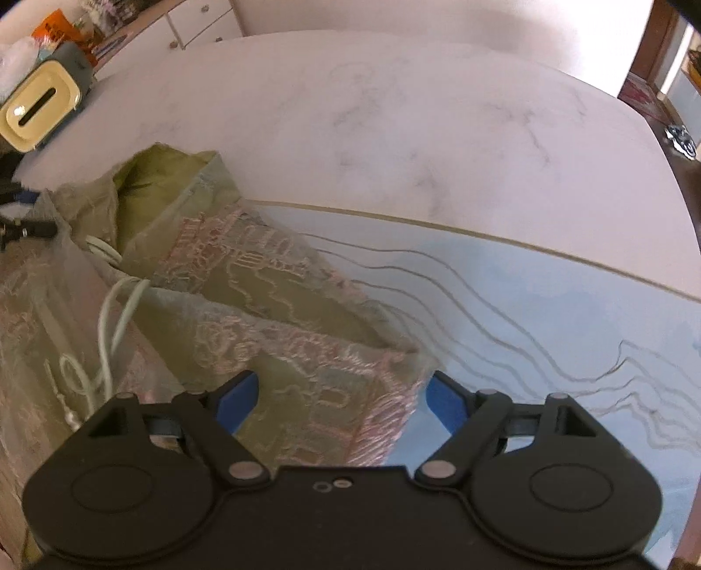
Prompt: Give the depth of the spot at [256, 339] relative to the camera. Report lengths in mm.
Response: ~151 millimetres

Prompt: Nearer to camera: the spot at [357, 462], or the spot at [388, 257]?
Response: The spot at [357, 462]

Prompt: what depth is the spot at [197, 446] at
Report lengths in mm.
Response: ~64 millimetres

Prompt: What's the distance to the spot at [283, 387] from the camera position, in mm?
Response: ~143 millimetres

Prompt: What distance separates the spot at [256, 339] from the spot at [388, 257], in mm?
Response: ~90 millimetres

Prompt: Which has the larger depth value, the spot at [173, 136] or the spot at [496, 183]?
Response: The spot at [173, 136]

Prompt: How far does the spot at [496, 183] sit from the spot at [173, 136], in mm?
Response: ~296 millimetres

